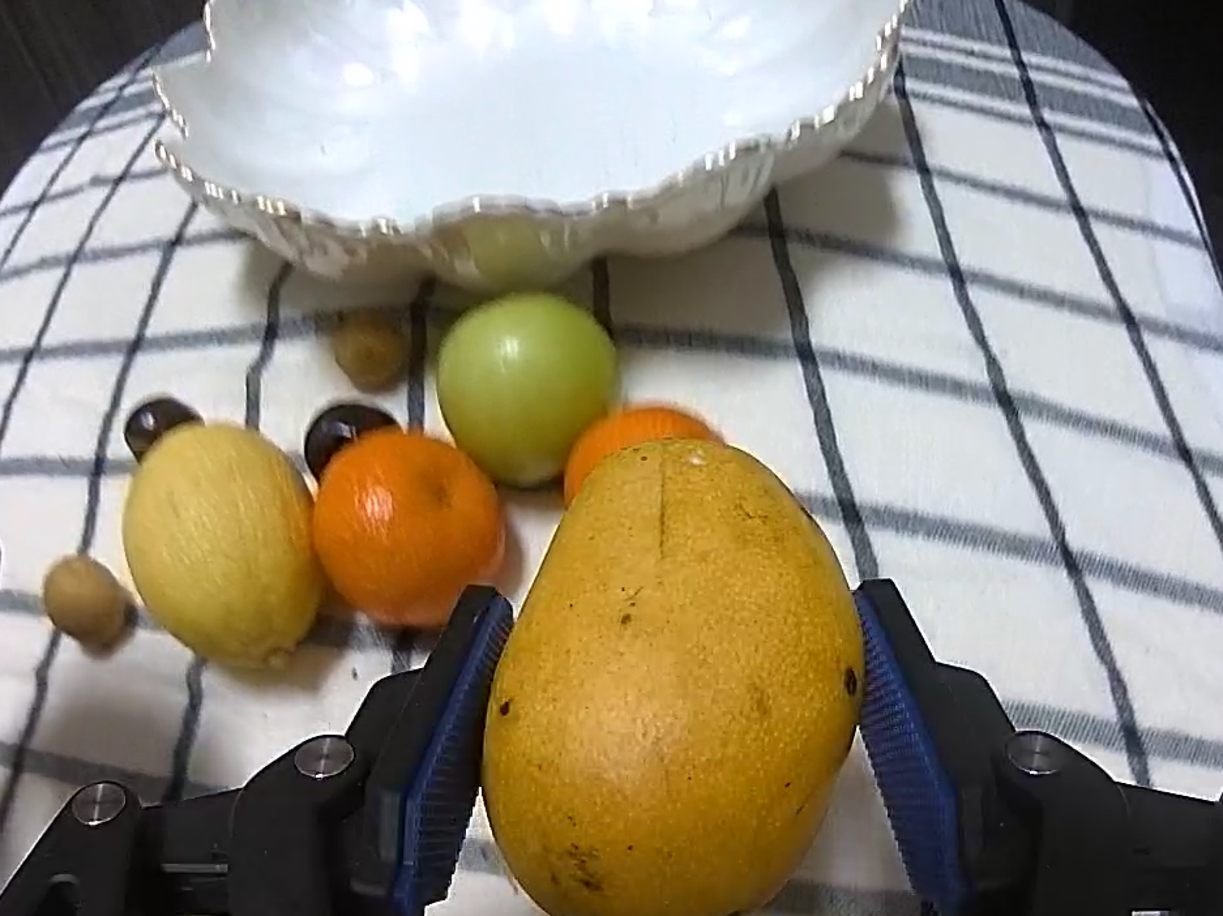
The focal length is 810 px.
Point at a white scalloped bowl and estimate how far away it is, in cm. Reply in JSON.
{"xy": [508, 82], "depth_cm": 32.6}
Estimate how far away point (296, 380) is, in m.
0.24
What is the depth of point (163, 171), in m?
0.32
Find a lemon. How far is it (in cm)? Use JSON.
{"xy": [225, 572], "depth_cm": 15.6}
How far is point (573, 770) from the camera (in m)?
0.08
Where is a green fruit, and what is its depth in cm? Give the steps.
Location: (530, 366)
Opposite edges: (467, 452), (575, 307)
Apparent span = sqrt((575 - 467)**2 + (452 - 307)**2) = 181 px
True span ~ 4.5 cm
Distance = focal length * true span / apparent span = 810 * 4.5 / 181 = 20.1 cm
